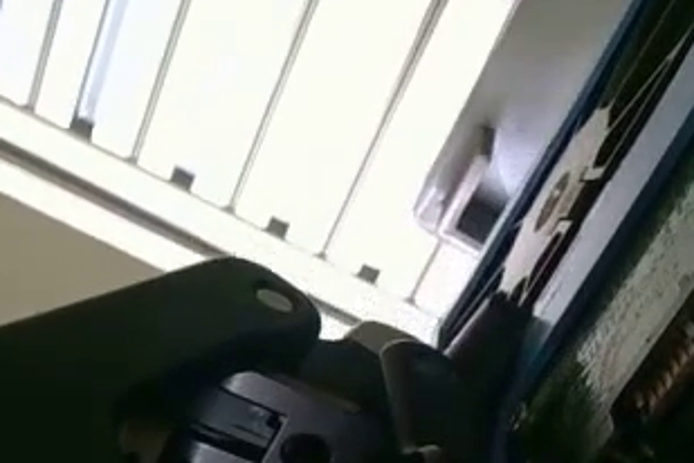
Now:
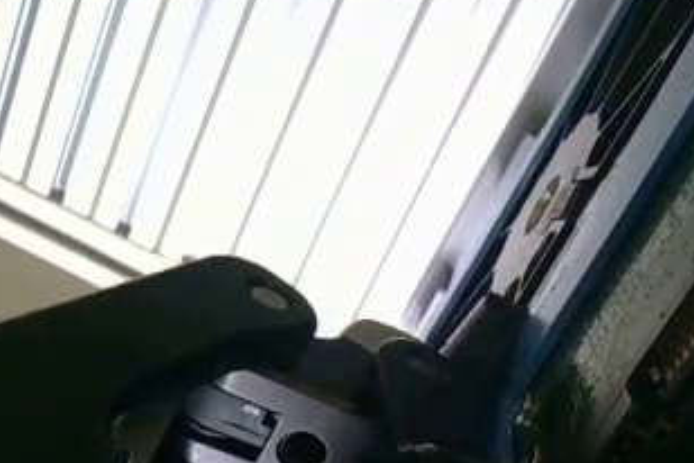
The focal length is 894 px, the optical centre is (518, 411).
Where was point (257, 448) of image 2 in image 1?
moved
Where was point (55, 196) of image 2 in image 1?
out of view
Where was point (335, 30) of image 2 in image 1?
out of view
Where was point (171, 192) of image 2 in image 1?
[37, 9]
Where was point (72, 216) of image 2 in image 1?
out of view
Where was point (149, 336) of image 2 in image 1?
on the gripper
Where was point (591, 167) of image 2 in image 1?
moved
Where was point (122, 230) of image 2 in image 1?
out of view
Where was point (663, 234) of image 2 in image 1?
moved
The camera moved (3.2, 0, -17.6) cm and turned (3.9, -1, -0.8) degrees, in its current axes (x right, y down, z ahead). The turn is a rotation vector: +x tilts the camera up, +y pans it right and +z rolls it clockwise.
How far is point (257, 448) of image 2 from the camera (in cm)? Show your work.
In image 1: it moved, so can't triangulate
Depth ≈ 10.9 cm
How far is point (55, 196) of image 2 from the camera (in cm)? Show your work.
In image 1: out of view, so can't triangulate
Depth ≈ 51.7 cm
